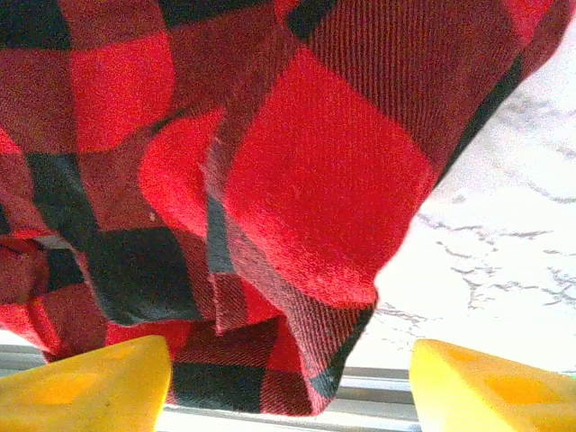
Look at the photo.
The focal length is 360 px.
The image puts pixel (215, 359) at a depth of 13.1cm.
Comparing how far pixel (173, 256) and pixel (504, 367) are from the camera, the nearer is pixel (504, 367).
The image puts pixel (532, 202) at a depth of 12.4cm.
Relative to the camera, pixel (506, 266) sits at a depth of 13.7cm.
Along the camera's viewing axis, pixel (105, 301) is 13.0cm out.
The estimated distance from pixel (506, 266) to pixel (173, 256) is 12.8cm.
